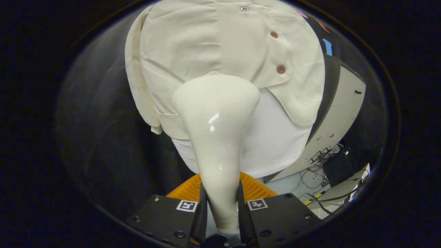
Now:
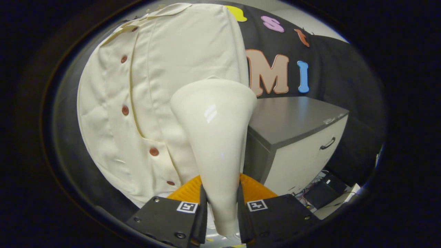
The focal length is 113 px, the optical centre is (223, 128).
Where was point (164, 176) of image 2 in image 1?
[279, 61]
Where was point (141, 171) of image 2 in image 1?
[249, 52]
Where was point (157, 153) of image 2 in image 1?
[278, 37]
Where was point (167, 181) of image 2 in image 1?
[279, 68]
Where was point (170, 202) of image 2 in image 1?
on the gripper
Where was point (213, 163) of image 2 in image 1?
moved
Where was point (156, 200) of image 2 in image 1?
on the gripper
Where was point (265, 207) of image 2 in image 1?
on the gripper
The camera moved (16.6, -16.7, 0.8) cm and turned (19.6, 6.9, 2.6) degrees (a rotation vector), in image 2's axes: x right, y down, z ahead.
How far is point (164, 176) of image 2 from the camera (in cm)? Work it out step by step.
Same point in image 1: (279, 61)
Lens distortion: too large to triangulate
Depth by eye ≈ 16.1 cm
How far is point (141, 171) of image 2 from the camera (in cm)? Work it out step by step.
Same point in image 1: (249, 52)
Lens distortion: too large to triangulate
Depth by eye ≈ 15.2 cm
